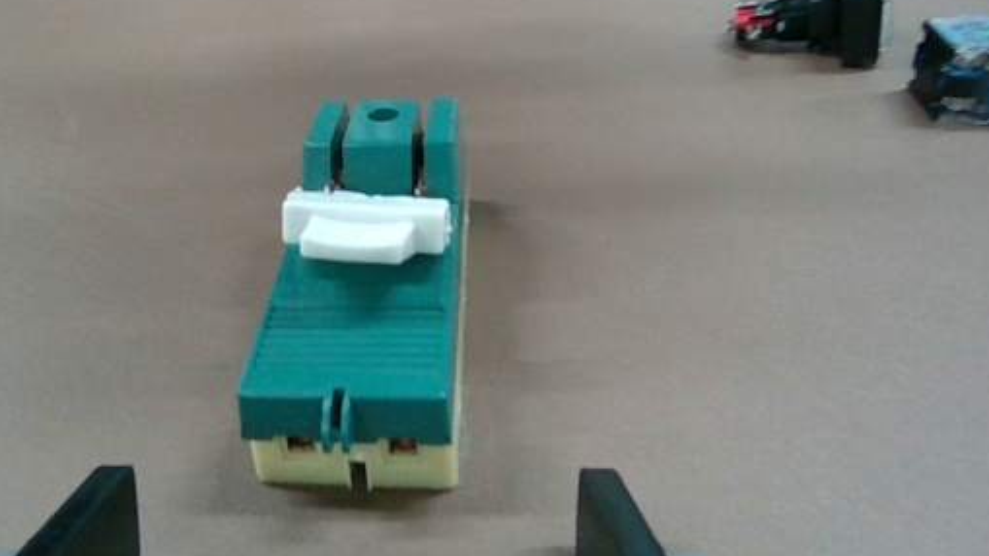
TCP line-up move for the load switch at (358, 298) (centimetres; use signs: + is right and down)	+0.0, -4.5
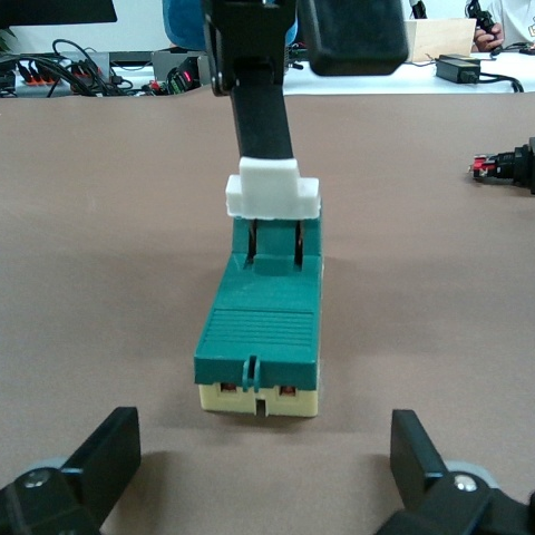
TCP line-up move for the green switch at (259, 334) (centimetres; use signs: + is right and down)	-0.1, -4.0
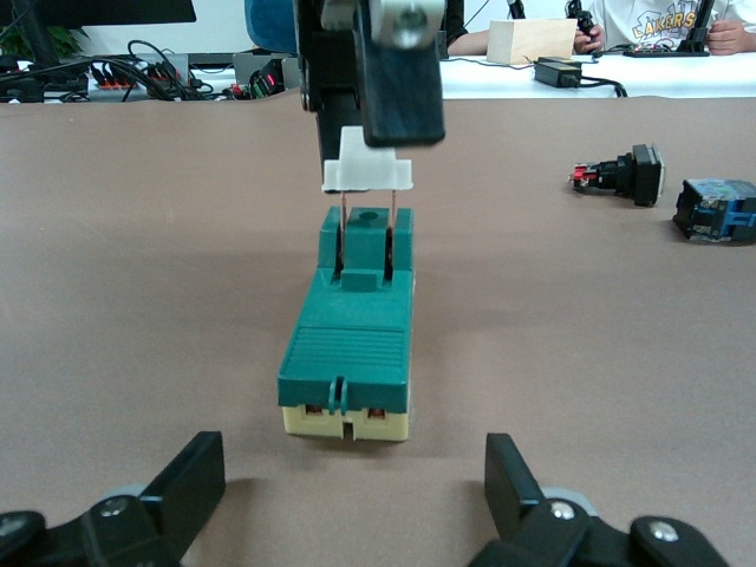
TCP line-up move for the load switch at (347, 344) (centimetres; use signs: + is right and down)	-0.2, -4.2
